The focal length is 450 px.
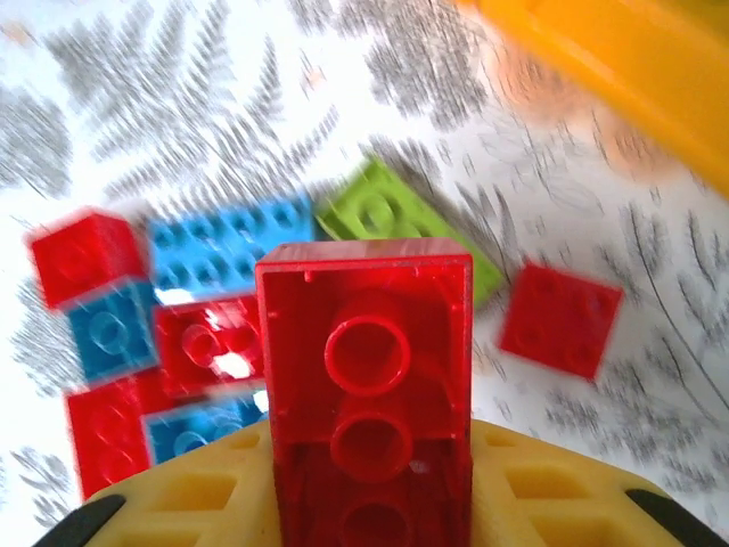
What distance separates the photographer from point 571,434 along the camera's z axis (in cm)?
15.6

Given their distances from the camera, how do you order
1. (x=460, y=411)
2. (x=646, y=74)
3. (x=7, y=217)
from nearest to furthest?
(x=460, y=411), (x=646, y=74), (x=7, y=217)

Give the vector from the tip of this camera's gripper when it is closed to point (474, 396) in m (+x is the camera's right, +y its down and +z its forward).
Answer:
(0.038, 0.009, 0.069)

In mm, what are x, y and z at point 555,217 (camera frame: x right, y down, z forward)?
(68, -20, 162)

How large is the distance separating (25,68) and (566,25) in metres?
0.236

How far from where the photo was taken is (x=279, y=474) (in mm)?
71

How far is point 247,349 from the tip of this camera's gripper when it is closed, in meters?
0.081

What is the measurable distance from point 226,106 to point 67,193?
0.084m

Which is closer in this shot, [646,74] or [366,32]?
[646,74]

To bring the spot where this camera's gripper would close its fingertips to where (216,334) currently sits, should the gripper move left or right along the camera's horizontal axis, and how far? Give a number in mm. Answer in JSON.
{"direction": "left", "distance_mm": 57}

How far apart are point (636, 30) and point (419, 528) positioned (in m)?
0.136

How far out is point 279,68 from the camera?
18.5 centimetres

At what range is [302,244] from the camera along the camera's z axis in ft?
0.266

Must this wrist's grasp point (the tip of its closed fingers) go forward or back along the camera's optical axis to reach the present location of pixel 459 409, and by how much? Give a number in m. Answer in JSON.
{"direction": "back", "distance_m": 0.022}

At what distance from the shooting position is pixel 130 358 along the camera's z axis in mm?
171

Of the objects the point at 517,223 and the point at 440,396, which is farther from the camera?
the point at 517,223

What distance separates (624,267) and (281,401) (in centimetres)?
13.7

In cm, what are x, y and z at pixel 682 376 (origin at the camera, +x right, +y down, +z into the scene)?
(10.8, 3.5, 15.1)

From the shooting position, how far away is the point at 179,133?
0.192 m

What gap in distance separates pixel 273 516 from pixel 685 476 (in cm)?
15.0

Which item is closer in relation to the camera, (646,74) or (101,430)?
(646,74)

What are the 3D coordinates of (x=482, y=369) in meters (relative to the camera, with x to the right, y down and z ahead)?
(0.042, 0.035, 0.163)

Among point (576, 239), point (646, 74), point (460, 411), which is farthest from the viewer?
point (576, 239)

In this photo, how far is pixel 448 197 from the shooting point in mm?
169

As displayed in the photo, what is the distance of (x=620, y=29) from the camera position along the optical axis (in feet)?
0.405

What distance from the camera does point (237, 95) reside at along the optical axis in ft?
0.617

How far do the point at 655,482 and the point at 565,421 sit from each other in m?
0.035
